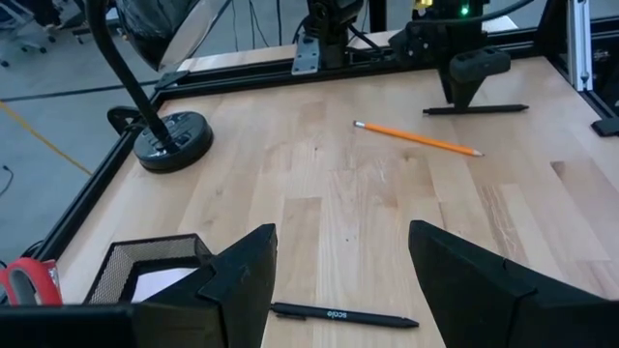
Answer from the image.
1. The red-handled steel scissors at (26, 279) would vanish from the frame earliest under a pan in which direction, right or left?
Right
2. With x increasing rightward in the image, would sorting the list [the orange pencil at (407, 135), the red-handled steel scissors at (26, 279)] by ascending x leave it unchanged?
No
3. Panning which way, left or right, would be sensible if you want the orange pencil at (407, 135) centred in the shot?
Right
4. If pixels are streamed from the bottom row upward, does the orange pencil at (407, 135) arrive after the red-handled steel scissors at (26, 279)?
Yes
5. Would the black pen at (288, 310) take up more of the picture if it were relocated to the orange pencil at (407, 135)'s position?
No
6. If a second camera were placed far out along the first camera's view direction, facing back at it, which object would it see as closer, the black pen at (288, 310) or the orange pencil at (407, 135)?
The orange pencil
